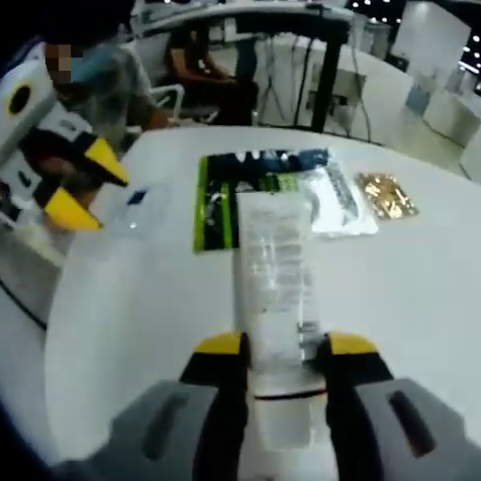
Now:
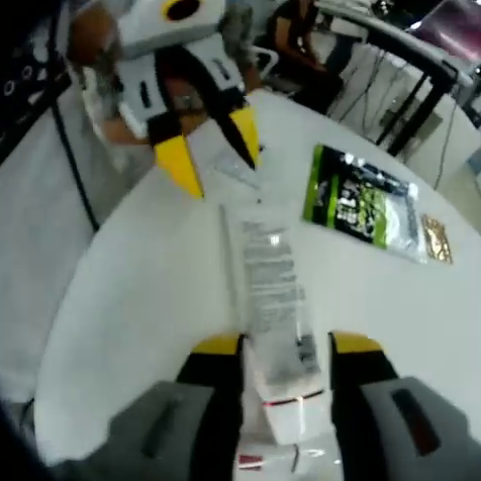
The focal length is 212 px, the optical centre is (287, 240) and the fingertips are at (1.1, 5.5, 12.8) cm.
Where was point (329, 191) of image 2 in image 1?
[221, 204]
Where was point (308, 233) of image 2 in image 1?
[204, 261]
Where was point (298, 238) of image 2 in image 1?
[196, 270]
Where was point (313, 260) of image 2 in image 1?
[215, 287]
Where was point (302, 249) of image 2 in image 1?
[202, 281]
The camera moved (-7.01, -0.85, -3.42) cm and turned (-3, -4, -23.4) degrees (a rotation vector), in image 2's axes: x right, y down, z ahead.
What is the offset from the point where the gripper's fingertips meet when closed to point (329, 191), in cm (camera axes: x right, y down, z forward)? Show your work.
In image 1: (221, 204)
Lens distortion: small
With the camera's turn undone = (221, 204) rotated by (3, 4, 23.4) degrees = (257, 173)
Shift in x = 257 − 329 = -72 px
Pixels from centre = 257 − 287 = -30 px
Depth = (focal length × move right − pixels from centre × move ahead) / shift = (212 × (-7.01) − (-30) × (-3.42)) / (-72) = (-1486.12 − 102.6) / (-72) = -1588.72 / (-72) = 22.1 cm
Right of the camera ≈ 4.6 cm
Down from the camera ≈ -5.3 cm
Offset = (right, down, depth) − fingertips = (4.6, -5.3, 22.1) − (1.1, 5.5, 12.8) = (3.5, -10.8, 9.3) cm
If I closed now, would that point be between the fingertips? no
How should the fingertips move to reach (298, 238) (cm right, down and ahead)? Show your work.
In image 1: (196, 270)
Lens distortion: too large to triangulate
Depth by eye ≈ 18.3 cm
Right of the camera = (x − centre x) × depth / focal length = (298 − 287) × 18.3 / 212 = 0.9 cm
Down from the camera = (y − centre y) × depth / focal length = (238 − 240) × 18.3 / 212 = -0.2 cm
Offset = (right, down, depth) − fingertips = (0.9, -0.2, 18.3) − (1.1, 5.5, 12.8) = (-0.2, -5.7, 5.5) cm
If I closed now, would that point be between the fingertips? no
